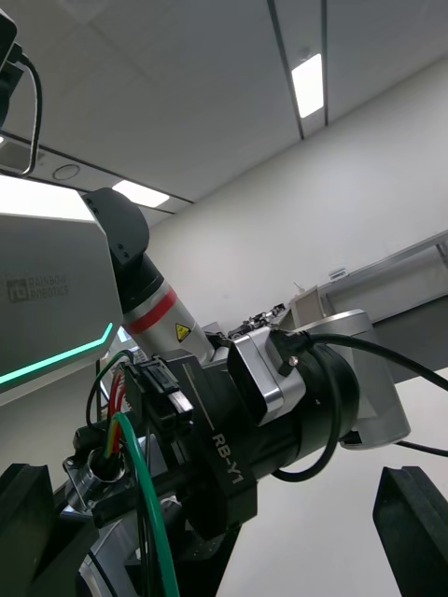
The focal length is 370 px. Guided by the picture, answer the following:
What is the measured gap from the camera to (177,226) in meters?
5.93

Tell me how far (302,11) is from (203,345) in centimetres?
312.8

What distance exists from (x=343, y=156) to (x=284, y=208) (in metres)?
1.02

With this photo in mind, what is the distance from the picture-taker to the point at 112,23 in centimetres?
214.3

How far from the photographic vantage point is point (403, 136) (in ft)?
15.03

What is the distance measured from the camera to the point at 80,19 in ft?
6.67

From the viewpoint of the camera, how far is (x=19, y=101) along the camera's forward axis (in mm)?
2404

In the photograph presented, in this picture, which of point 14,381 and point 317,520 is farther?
point 317,520

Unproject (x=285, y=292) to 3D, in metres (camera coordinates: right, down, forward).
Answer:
(0.954, -0.102, 5.291)

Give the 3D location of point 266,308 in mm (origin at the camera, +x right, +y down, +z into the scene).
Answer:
(702, 129, 5421)

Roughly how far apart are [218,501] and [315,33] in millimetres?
3666

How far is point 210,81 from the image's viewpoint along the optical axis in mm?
3045

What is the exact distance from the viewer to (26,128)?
266.1cm

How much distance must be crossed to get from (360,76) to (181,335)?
4606 mm

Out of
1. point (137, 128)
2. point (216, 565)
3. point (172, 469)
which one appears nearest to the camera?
point (172, 469)

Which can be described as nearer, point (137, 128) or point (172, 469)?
point (172, 469)

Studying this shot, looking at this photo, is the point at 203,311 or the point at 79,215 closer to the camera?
the point at 79,215

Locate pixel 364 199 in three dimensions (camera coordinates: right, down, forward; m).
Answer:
(1.915, -1.322, 4.805)

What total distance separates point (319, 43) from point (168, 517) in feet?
12.25

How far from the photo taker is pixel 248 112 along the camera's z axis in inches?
149.72

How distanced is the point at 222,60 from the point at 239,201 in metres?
2.71

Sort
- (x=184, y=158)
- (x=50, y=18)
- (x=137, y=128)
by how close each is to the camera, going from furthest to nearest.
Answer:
(x=184, y=158), (x=137, y=128), (x=50, y=18)

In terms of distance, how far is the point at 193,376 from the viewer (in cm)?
25.0
